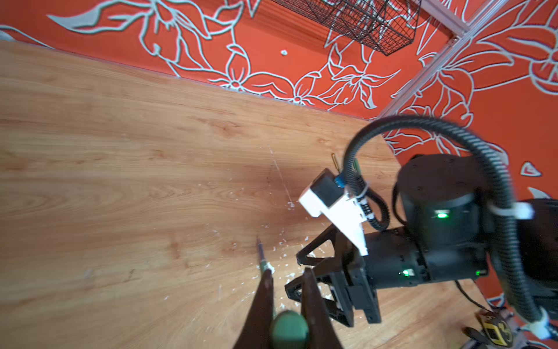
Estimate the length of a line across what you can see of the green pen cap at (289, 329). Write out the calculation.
Real size ≈ 1.2 cm
Edges: (271, 329), (309, 329)
Size in the image = 309 - 271 = 38 px
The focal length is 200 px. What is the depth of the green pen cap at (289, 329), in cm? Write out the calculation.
Distance from the camera = focal length * real size / size in the image = 200 * 1.2 / 38 = 6.3 cm
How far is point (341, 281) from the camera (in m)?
0.209
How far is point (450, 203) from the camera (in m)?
0.156
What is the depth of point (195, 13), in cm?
45.4
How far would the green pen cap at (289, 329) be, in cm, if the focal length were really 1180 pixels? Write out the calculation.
Distance from the camera = focal length * real size / size in the image = 1180 * 1.2 / 38 = 37.3 cm
